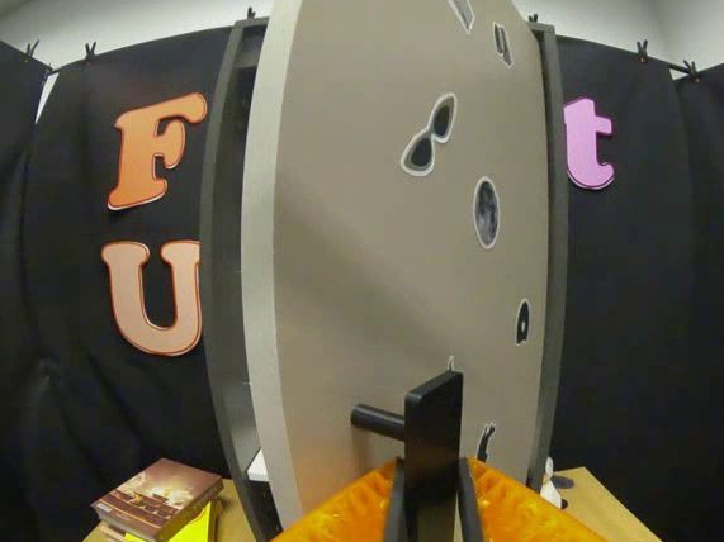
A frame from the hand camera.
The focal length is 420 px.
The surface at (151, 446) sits 80.3cm from the camera.
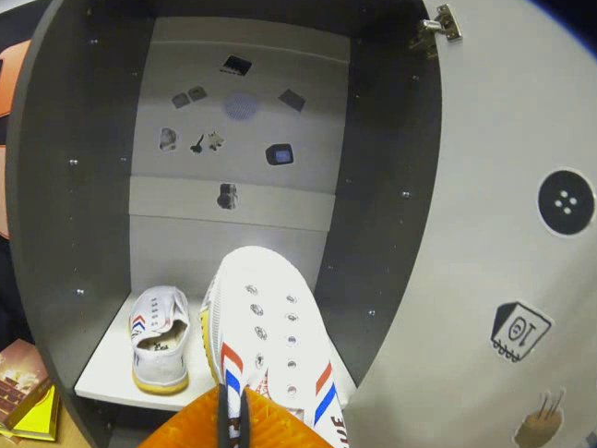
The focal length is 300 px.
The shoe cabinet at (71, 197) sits 24.0cm from the camera.
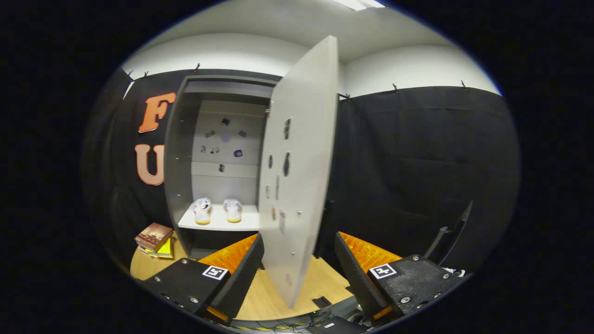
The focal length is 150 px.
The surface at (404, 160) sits 73.6cm from the camera.
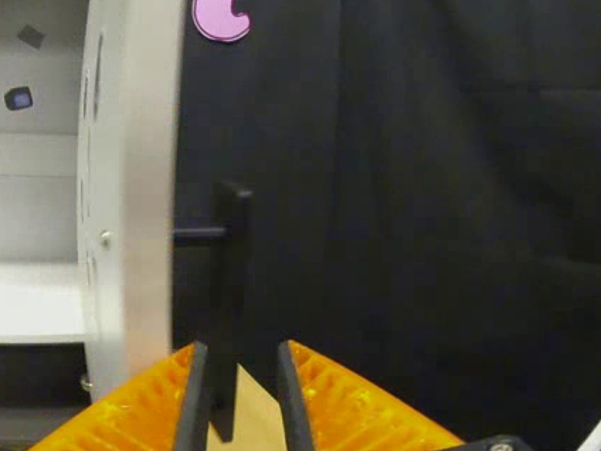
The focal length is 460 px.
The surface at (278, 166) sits 113.4cm from the camera.
